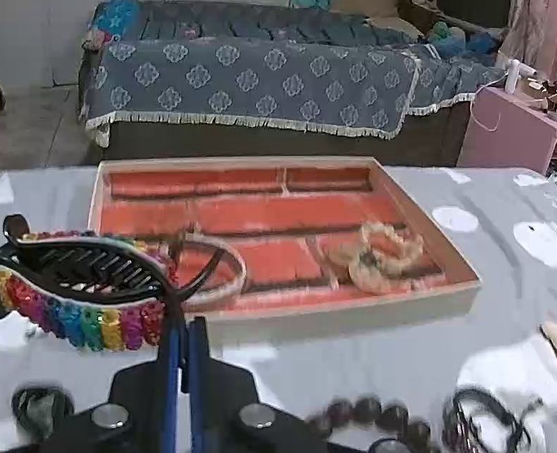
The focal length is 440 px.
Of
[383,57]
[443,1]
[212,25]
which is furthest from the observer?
[443,1]

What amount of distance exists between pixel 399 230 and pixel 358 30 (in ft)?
9.191

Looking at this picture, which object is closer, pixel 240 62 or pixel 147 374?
pixel 147 374

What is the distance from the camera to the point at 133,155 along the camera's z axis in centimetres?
151.8

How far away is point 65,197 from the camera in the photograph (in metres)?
0.429

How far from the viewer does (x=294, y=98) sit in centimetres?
159.3

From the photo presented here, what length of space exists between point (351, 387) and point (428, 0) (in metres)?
3.704

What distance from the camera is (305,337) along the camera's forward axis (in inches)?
12.64

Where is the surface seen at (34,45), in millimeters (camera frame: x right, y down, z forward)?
(-1814, -1415, 2779)

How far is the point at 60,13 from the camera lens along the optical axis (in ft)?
8.973

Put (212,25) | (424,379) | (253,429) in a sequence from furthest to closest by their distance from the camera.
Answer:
(212,25) → (424,379) → (253,429)

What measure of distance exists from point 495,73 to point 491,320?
1923 millimetres

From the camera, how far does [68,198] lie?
42.9 cm

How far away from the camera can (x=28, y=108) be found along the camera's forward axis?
265.2cm

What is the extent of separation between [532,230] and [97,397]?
525 millimetres

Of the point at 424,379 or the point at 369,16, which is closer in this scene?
the point at 424,379

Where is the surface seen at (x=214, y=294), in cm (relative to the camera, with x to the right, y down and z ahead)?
(-4.7, 5.0, 31.8)

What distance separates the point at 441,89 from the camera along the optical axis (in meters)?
1.791

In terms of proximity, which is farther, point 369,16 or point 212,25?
point 369,16

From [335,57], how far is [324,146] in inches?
14.42

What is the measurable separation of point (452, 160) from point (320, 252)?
1.868 m

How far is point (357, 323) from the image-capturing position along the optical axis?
0.327 meters

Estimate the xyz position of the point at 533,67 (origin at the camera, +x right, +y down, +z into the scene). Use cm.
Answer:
(153.0, -86.8, 210.7)
